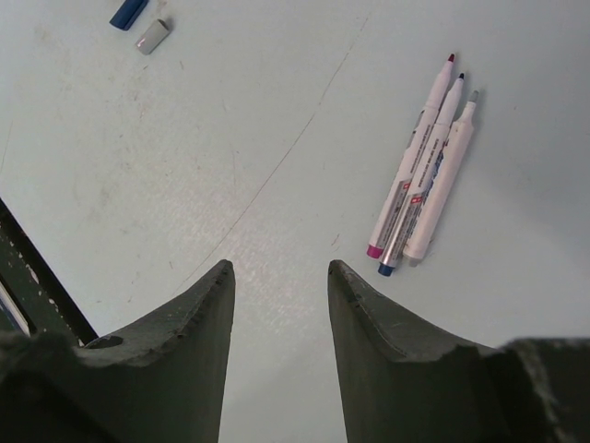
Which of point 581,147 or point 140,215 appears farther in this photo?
point 140,215

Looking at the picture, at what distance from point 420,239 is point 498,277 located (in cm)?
5.1

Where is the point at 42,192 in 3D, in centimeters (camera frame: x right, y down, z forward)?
(-25.2, -2.9, 38.6)

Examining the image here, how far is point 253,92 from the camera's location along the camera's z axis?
0.30 meters

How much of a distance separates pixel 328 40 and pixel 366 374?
246mm

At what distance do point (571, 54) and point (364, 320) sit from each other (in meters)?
0.23

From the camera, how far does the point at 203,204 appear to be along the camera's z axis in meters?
0.32

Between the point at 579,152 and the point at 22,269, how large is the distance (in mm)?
486

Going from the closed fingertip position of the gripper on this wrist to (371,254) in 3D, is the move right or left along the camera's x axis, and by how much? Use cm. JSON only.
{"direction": "right", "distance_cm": 5.5}

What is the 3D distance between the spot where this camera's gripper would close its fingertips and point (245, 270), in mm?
161

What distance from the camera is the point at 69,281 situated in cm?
37.9

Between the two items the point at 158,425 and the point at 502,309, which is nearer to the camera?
the point at 158,425

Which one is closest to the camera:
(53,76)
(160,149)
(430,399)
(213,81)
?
(430,399)

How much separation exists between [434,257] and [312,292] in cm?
8.7

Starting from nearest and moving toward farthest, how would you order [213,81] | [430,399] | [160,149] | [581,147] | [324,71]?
[430,399], [581,147], [324,71], [213,81], [160,149]

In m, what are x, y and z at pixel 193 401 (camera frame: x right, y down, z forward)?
(-0.022, 0.039, 0.085)

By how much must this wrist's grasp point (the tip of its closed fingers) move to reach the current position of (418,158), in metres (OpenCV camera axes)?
(0.082, -0.057, 0.098)

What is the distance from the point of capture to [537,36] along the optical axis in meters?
0.23

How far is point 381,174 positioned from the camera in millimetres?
265

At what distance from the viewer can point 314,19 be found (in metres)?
0.28

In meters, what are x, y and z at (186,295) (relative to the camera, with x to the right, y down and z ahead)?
(-0.030, 0.020, 0.108)

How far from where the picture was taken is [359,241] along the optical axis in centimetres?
27.2

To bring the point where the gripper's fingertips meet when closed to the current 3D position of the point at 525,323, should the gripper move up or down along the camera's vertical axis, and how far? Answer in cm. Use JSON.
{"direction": "down", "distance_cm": 4.2}

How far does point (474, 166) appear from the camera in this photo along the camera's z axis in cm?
24.4

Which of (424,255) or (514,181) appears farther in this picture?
(424,255)

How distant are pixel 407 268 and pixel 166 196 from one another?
0.20 metres

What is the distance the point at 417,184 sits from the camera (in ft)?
0.81
